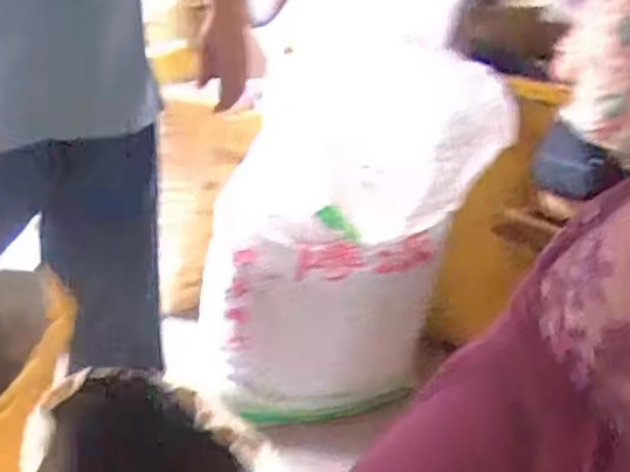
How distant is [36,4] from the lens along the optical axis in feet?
3.099

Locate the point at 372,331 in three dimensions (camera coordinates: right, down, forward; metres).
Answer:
(0.129, 0.212, 1.697)

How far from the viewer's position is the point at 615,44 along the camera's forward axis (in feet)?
5.160

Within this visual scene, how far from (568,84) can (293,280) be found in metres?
0.766

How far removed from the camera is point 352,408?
1609mm

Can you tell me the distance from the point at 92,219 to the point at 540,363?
1.277 metres

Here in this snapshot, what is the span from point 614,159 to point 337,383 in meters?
0.791

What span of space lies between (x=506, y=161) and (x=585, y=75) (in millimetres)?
273

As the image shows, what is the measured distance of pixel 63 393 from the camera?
0.659 metres

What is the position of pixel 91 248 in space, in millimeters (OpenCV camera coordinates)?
(-418, 23, 1447)

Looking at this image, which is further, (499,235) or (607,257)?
(499,235)

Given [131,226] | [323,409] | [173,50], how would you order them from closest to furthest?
1. [131,226]
2. [323,409]
3. [173,50]

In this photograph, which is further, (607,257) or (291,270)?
(291,270)

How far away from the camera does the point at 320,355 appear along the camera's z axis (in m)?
1.695

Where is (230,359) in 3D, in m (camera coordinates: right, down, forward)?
(-0.171, 0.253, 1.576)

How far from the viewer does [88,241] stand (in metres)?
1.438

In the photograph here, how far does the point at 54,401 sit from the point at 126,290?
3.119ft

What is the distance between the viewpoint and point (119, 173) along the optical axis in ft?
4.246

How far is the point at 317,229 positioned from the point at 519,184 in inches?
19.74

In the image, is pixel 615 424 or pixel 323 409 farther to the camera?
pixel 323 409

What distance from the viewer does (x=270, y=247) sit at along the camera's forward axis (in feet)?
4.713

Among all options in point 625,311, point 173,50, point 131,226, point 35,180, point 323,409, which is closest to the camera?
point 625,311

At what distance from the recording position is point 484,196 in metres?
1.587
